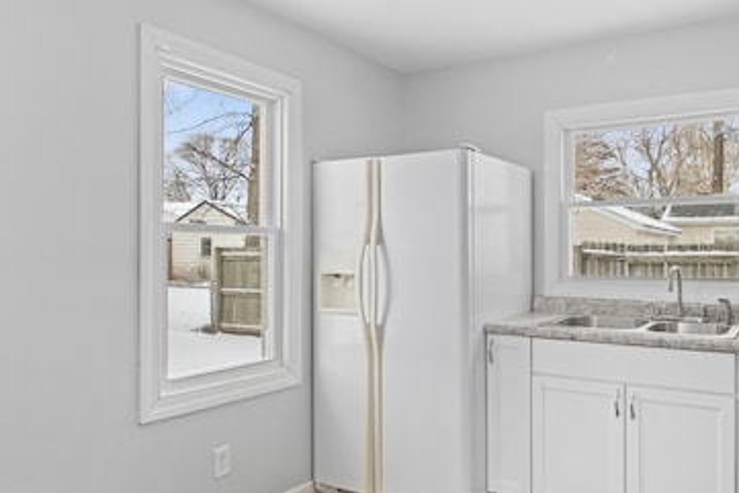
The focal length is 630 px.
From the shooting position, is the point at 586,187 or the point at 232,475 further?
the point at 586,187

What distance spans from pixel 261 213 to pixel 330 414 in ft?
3.49

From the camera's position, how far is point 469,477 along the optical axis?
2.83 m

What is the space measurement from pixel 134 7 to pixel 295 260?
130 centimetres

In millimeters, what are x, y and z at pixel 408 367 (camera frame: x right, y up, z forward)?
(194, -572, 2986)

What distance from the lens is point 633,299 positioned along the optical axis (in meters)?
3.15

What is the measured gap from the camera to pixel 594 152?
340 cm

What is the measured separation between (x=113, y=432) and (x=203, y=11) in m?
1.73

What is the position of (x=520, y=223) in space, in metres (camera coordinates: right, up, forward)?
(0.83, 0.12, 3.37)

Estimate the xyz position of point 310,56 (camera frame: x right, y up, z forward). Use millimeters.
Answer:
(-286, 971, 3327)

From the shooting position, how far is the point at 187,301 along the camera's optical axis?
9.28 feet

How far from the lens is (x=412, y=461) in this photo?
9.74 feet

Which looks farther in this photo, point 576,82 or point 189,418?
point 576,82

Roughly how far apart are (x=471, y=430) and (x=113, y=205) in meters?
1.77

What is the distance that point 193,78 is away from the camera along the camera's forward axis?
285 centimetres

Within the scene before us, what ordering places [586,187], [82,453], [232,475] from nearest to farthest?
[82,453] < [232,475] < [586,187]

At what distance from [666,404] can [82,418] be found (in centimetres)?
222

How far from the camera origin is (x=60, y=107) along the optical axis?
2.33 m

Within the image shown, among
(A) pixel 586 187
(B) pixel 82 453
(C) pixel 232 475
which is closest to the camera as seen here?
(B) pixel 82 453

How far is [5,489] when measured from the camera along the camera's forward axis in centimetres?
218

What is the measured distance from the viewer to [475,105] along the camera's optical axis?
3.74 m

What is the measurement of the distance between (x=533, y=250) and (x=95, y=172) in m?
2.20
